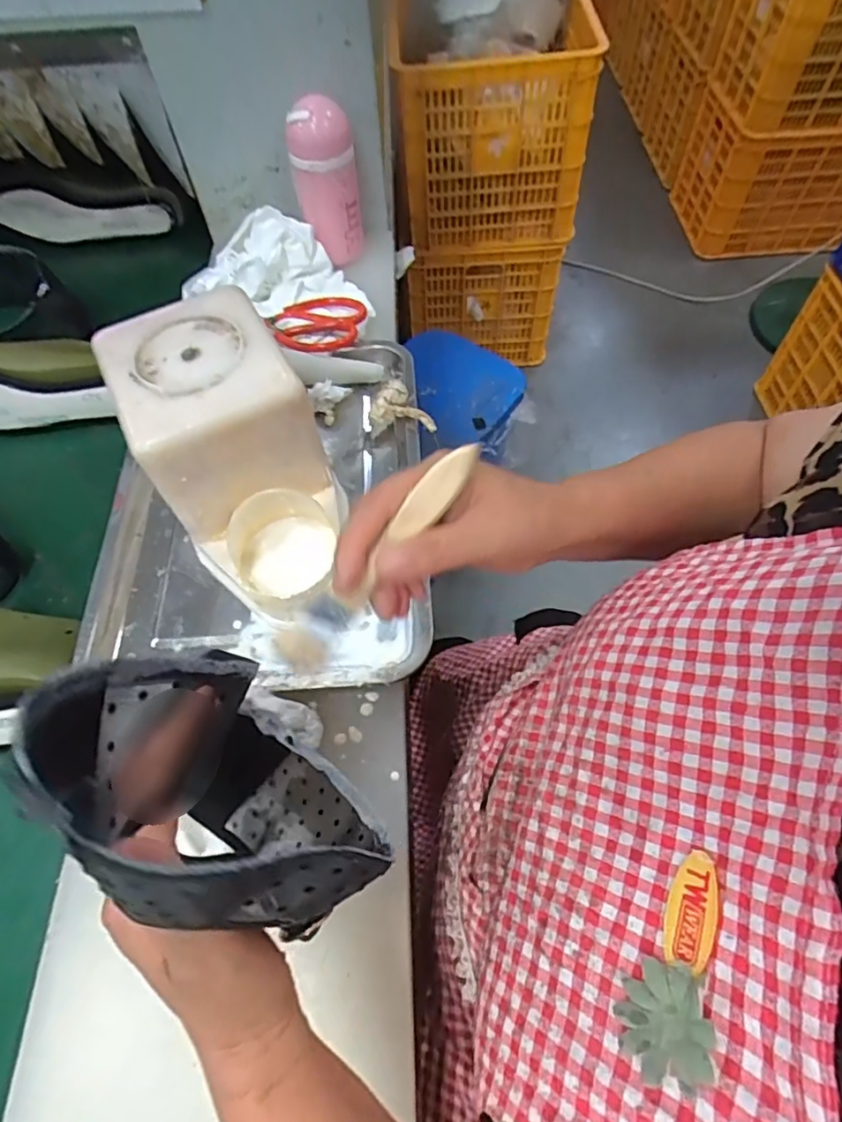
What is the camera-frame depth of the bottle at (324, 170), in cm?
67.7
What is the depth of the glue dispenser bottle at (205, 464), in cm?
45.8
